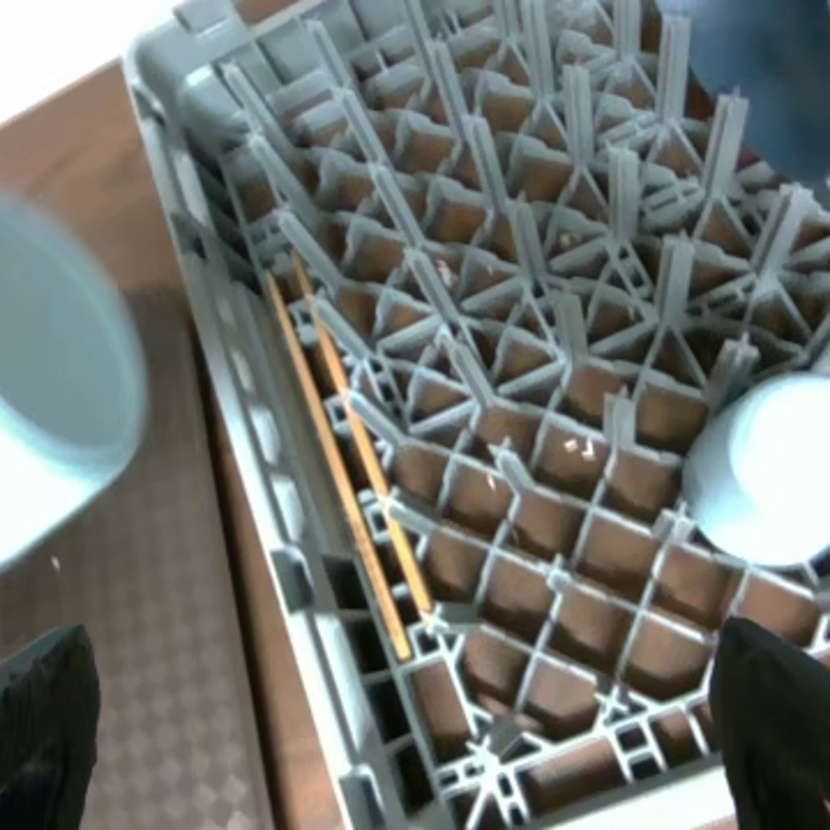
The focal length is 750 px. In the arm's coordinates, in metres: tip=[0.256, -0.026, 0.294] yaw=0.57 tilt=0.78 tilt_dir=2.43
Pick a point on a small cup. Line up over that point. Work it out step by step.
Small cup: at (794, 457)
Where the gripper would land: (568, 659)
Offset right in the image ≈ 0.091 m
Offset up in the image ≈ 0.071 m
Image right, in the arm's axes = (cos(yaw), sin(yaw)) = (cos(0.57), sin(0.57)) = (0.842, 0.540)
Image up, in the arm's axes = (-sin(yaw), cos(yaw)) = (-0.540, 0.842)
Move = offset right * image right + offset up * image up = 0.091 * (0.842, 0.540) + 0.071 * (-0.540, 0.842) = (0.038, 0.109) m
Target = tip + move = (0.256, -0.026) + (0.038, 0.109) = (0.294, 0.083) m
Distance to move = sqrt(0.038^2 + 0.109^2) = 0.115 m
Lined up to begin with (within 0.02 m)? 0.115 >= 0.02, so no
